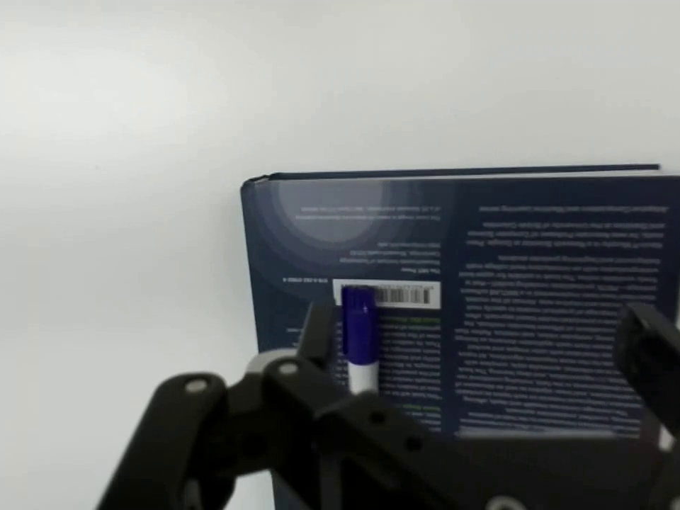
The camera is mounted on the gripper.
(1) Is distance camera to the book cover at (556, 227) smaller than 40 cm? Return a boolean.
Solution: true
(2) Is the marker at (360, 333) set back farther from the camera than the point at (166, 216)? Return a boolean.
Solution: false
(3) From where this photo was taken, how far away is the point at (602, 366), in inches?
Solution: 9.3 in
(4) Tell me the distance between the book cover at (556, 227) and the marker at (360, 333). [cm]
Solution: 10.6 cm
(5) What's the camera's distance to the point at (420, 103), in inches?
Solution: 10.5 in
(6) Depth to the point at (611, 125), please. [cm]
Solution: 24.4 cm
